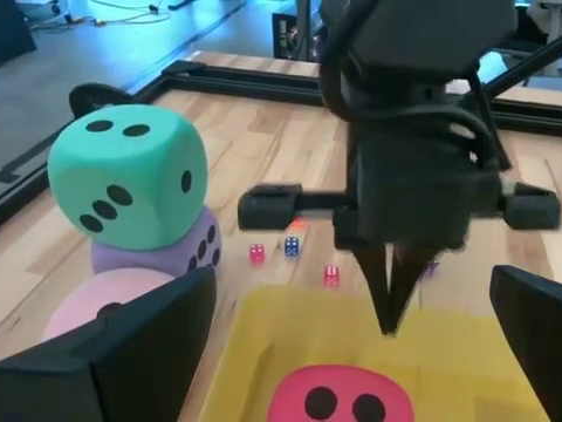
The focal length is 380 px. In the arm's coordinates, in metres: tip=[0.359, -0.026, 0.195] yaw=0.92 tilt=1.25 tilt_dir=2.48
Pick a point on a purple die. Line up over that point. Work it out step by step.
Purple die: at (187, 240)
Spot straight below the gripper: below the image
Error right in the image ≈ -0.114 m
Error up in the image ≈ 0.145 m
Image right, in the arm's axes = (cos(yaw), sin(yaw)) = (cos(0.92), sin(0.92)) = (0.606, 0.796)
Image up, in the arm's axes = (-sin(yaw), cos(yaw)) = (-0.796, 0.606)
Move = error right × image right + error up × image up = -0.114 × (0.606, 0.796) + 0.145 × (-0.796, 0.606) = (-0.185, -0.003) m
New position = tip + move = (0.359, -0.026) + (-0.185, -0.003) = (0.174, -0.029) m
Length of the move = √((-0.185)² + (-0.003)²) = 0.185 m
Lined up already (within 0.02 m)? 0.185 ≥ 0.02, so no
